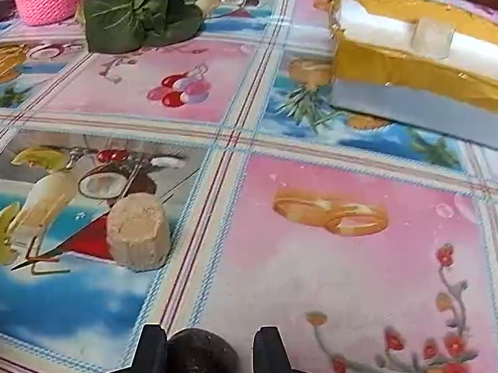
If the pale round chunk located at (137, 231) slid sideways at a constant speed, which way, right or left, would get it out of the photo later?
(1) right
(2) left
Answer: 1
Rotating the image by a half turn, which half holds the yellow tray located at (451, 77), left or right?
(1) left
(2) right
Answer: 1
To hold on to the part of the yellow tray located at (451, 77) with a single half-width crop, which side should I cut away, right or left?
(1) right
(2) left
Answer: 2
Which of the small dark round fruit located at (202, 366) or the pale round chunk located at (137, 231) leaves more empty space between itself and the bottom of the image?
(1) the small dark round fruit
(2) the pale round chunk
Answer: 2
